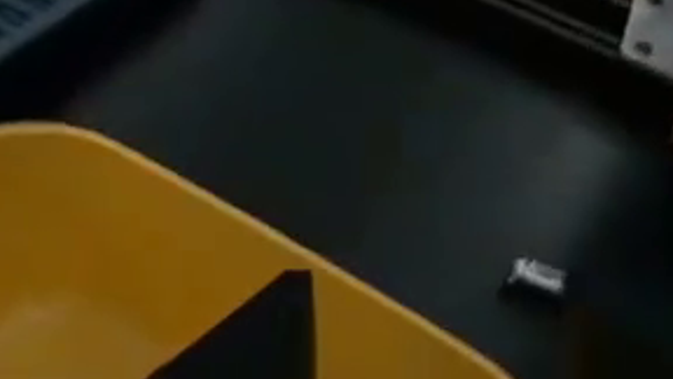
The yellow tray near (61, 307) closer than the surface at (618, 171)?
yes

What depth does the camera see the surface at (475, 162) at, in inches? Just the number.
11.8

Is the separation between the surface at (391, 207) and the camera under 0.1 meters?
no

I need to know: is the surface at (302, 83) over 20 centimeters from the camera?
yes

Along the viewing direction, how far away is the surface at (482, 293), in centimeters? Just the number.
25.6

